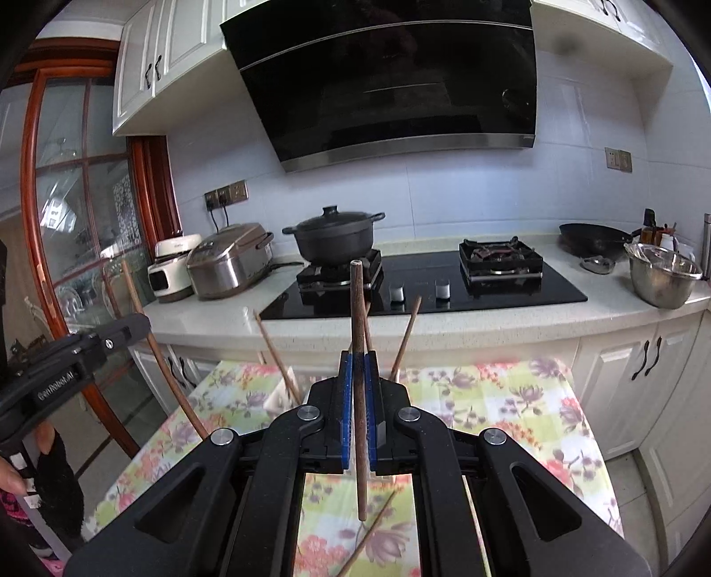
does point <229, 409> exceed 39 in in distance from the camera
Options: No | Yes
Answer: No
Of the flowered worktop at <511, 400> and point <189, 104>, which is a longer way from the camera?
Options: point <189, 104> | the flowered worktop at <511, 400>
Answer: point <189, 104>
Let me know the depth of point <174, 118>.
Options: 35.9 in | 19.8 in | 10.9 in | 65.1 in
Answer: 35.9 in
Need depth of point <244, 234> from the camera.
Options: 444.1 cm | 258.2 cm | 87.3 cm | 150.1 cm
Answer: 87.3 cm
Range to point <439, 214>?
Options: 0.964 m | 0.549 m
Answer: 0.964 m
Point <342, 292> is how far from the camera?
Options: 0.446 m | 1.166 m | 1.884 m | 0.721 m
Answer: 0.721 m
